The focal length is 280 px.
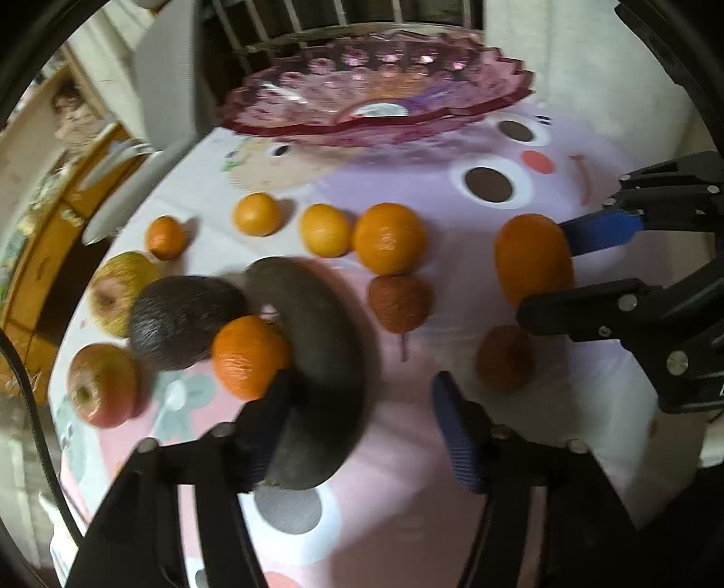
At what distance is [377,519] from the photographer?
0.358 ft

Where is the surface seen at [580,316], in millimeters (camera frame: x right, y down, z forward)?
(75, 3, 73)

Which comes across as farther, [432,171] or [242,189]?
[242,189]

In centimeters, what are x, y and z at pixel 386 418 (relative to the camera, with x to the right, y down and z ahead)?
(1.3, 5.5, 13.0)

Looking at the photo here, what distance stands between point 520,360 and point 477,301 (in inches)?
1.81

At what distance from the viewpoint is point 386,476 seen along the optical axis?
118mm

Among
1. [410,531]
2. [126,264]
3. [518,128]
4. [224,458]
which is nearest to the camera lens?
[224,458]

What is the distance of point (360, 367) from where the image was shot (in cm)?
12.8

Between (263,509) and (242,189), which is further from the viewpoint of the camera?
(242,189)

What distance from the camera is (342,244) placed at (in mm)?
156

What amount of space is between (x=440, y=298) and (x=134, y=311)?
6.91 inches

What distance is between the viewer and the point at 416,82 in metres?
0.23

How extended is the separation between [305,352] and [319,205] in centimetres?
8.9

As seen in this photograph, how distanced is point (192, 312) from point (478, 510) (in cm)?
17.9

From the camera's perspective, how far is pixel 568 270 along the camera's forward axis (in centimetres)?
9.0

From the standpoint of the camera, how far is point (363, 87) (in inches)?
9.84

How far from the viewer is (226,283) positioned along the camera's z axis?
0.505 feet

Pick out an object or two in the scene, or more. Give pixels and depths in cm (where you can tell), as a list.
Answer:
- shrivelled brown fruit [398, 301]: 12.5 cm
- blackened banana [312, 362]: 12.0 cm
- yellow pear [120, 292]: 14.3 cm
- apple [102, 385]
- avocado [186, 321]: 12.5 cm
